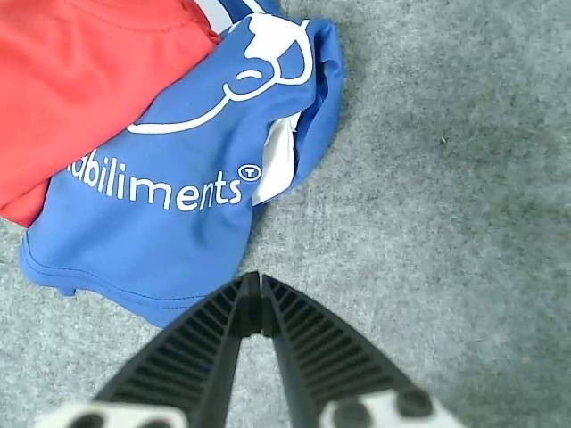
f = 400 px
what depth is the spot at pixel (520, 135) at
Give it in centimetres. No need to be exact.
Around 24 centimetres
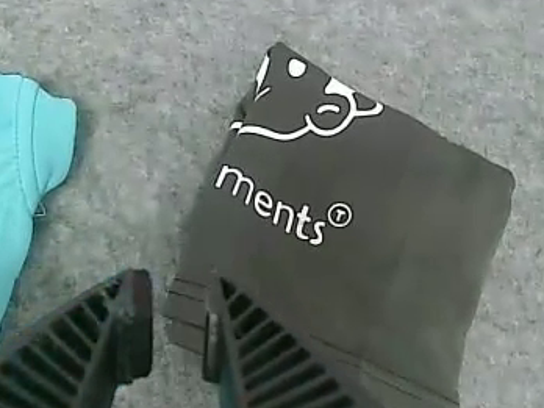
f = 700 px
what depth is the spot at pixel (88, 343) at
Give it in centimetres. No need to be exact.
Around 11 centimetres
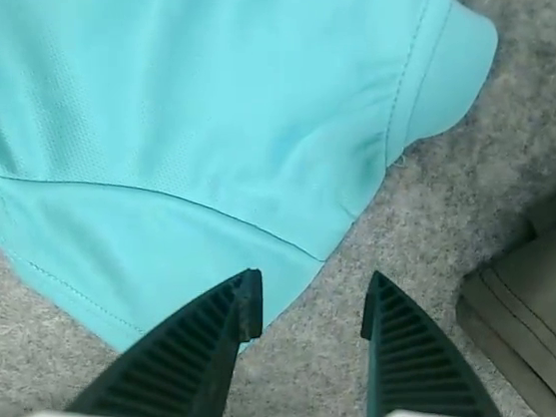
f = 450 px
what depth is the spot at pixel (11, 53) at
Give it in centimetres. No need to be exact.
Around 19 centimetres
